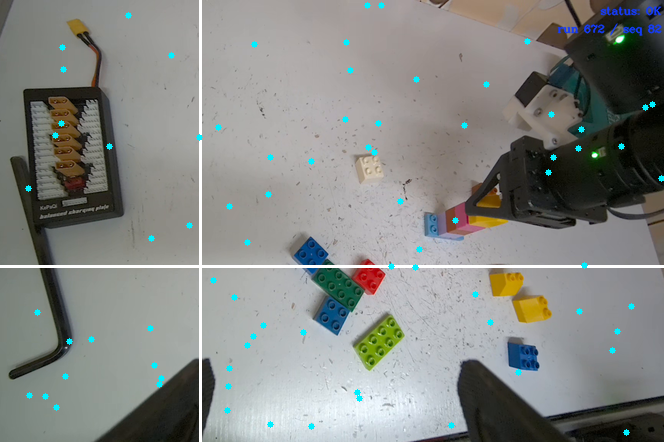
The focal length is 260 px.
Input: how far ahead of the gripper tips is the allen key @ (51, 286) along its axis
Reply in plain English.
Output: Estimated 5 inches.
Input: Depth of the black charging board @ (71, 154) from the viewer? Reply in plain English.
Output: About 10 inches.
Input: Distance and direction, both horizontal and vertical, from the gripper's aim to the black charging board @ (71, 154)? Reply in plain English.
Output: Move 11 inches left and 1 inch up.
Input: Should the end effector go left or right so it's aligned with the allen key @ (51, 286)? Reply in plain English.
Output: Left, no doubt.
